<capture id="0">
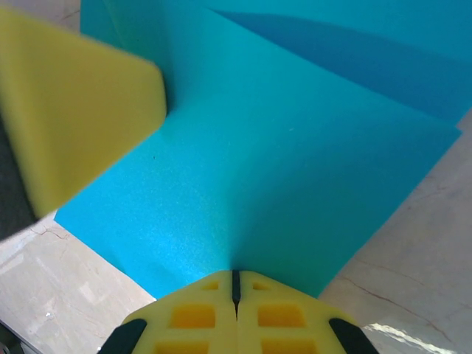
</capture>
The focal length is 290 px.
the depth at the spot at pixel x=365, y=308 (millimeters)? About 75 millimetres
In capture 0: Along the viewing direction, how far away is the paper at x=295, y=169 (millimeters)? About 69 millimetres
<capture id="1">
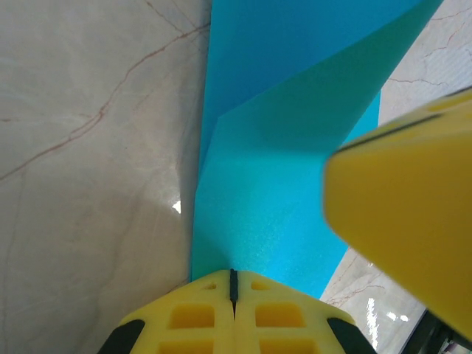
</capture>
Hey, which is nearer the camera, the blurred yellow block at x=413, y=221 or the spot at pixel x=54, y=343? The blurred yellow block at x=413, y=221
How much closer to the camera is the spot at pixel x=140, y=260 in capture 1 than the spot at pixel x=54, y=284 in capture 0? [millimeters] 102 millimetres
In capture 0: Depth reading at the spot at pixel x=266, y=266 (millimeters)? About 84 millimetres
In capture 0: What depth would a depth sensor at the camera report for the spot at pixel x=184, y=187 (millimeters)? About 87 millimetres
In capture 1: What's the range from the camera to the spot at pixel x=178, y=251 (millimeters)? About 80 millimetres
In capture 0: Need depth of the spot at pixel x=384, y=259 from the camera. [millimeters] About 67 millimetres
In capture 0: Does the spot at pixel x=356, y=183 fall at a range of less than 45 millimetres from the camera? No
